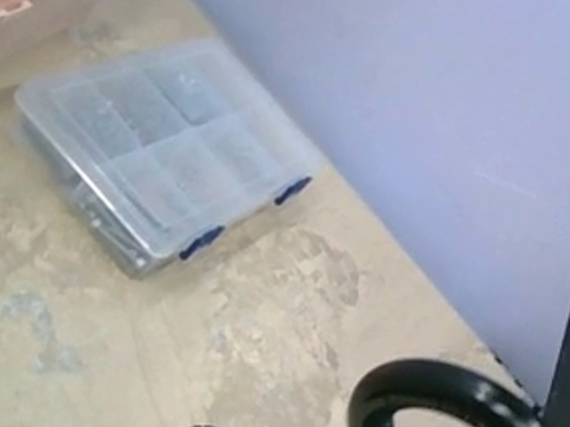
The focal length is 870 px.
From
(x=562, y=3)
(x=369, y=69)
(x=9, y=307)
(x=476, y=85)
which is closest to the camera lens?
(x=9, y=307)

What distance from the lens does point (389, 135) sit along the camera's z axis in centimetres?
81.2

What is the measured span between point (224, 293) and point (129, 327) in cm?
8.6

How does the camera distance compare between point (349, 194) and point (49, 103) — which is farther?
point (349, 194)

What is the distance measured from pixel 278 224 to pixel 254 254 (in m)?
0.049

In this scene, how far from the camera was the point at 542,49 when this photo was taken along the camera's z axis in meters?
0.709

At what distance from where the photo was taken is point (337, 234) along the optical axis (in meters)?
0.735

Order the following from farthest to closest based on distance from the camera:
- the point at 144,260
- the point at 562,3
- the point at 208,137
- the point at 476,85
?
the point at 476,85, the point at 562,3, the point at 208,137, the point at 144,260

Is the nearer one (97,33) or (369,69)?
(97,33)

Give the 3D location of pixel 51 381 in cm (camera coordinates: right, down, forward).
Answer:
(-12.5, 9.3, 49.8)

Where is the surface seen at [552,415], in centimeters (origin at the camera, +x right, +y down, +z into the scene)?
(5.8, 4.4, 17.9)

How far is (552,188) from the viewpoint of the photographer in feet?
2.429

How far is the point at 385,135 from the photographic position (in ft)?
2.672

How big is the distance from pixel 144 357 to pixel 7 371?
83 millimetres

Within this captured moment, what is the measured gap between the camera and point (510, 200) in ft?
2.511

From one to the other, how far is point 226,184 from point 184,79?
3.49 inches

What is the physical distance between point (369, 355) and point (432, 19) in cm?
29.7

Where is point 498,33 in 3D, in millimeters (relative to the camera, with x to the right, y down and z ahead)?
(180, -152, 726)

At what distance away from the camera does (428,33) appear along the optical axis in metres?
0.761

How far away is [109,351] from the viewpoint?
0.532 meters

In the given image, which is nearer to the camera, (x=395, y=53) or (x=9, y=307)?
(x=9, y=307)

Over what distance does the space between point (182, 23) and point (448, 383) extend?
2.265 ft

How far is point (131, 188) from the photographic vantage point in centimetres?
57.2
